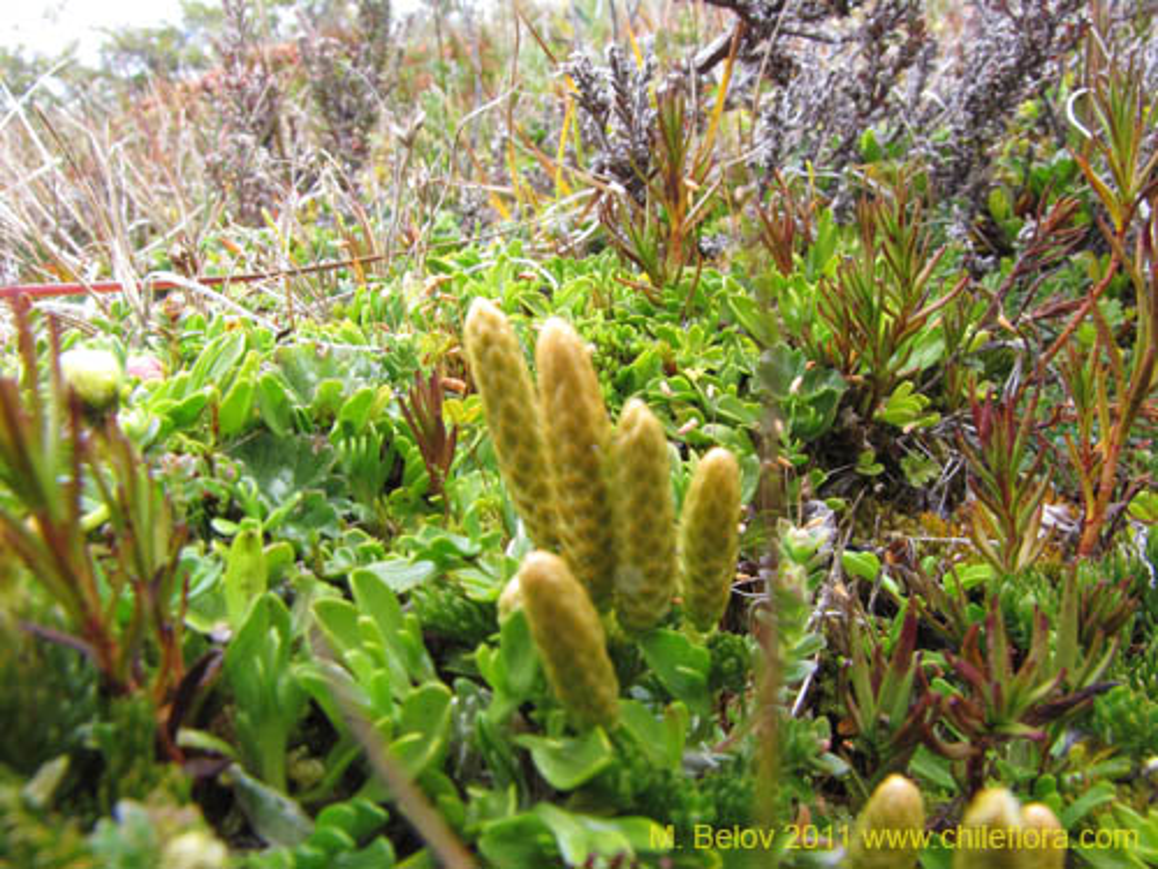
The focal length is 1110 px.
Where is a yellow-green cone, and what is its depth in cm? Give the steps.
Location: (577, 457)
Endpoints: (556, 318), (601, 608)
Size in the image = √((601 − 556)² + (608 − 318)²) = 293 px
True size ≈ 3.6 cm
Distance from the camera = focal length × true size ÷ size in the image = 1110 × 3.6 ÷ 293 = 13.6 cm
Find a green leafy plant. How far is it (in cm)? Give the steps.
Location: (888, 293)
Endpoints: (867, 415), (906, 170)
Size in the image = √((906 − 867)² + (415 − 170)²) = 248 px
True size ≈ 5.2 cm
Distance from the camera = focal length × true size ÷ size in the image = 1110 × 5.2 ÷ 248 = 23.3 cm
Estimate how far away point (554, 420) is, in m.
0.135
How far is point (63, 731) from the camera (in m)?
0.120
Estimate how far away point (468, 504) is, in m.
0.185
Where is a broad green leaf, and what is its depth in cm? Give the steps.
Location: (570, 756)
Endpoints: (531, 756), (614, 756)
Size in the image = 614 − 531 = 83 px
True size ≈ 1.0 cm
Distance from the camera = focal length × true size ÷ size in the image = 1110 × 1.0 ÷ 83 = 13.4 cm
